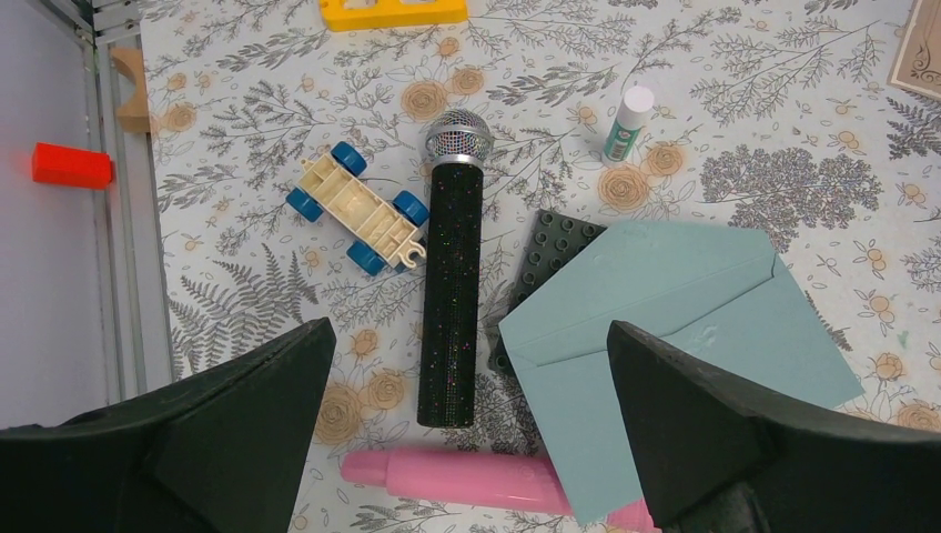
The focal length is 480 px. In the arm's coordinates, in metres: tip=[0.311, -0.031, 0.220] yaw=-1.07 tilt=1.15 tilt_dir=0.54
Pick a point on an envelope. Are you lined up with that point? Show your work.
Envelope: at (694, 280)
Going straight down, the gripper lands at: (493, 376)
Offset right in the image ≈ 0.142 m
Offset up in the image ≈ 0.065 m
Image right, in the arm's axes = (cos(yaw), sin(yaw)) = (cos(-1.07), sin(-1.07)) = (0.480, -0.877)
Image up, in the arm's axes = (-sin(yaw), cos(yaw)) = (0.877, 0.480)
Move = offset right × image right + offset up × image up = 0.142 × (0.480, -0.877) + 0.065 × (0.877, 0.480) = (0.125, -0.093) m
New position = tip + move = (0.311, -0.031) + (0.125, -0.093) = (0.436, -0.124) m
Length of the move = √(0.125² + (-0.093)²) = 0.156 m
Lined up (within 0.02 m)? 0.156 ≥ 0.02, so no
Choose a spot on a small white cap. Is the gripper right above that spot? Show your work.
Small white cap: at (635, 106)
Going straight down, the gripper lands at: (493, 376)
Offset right in the image ≈ 0.095 m
Offset up in the image ≈ 0.163 m
Image right, in the arm's axes = (cos(yaw), sin(yaw)) = (cos(-1.07), sin(-1.07)) = (0.480, -0.877)
Image up, in the arm's axes = (-sin(yaw), cos(yaw)) = (0.877, 0.480)
Move = offset right × image right + offset up × image up = 0.095 × (0.480, -0.877) + 0.163 × (0.877, 0.480) = (0.189, -0.005) m
New position = tip + move = (0.311, -0.031) + (0.189, -0.005) = (0.500, -0.036) m
Length of the move = √(0.189² + (-0.005)²) = 0.189 m
Lined up (within 0.02 m)? 0.189 ≥ 0.02, so no
